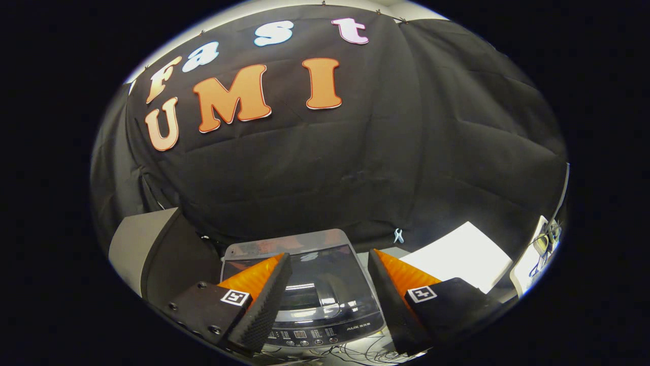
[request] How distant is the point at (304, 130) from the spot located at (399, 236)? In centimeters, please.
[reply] Best guess: 127.0 cm.
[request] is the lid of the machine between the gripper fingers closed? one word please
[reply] yes
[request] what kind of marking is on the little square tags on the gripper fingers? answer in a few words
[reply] a black and white marker pattern
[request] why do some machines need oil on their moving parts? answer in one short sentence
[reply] oil cuts down friction so the parts move smoothly and wear out more slowly.
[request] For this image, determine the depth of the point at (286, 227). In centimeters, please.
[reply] 105.9 cm.
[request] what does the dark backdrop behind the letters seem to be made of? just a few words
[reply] black fabric
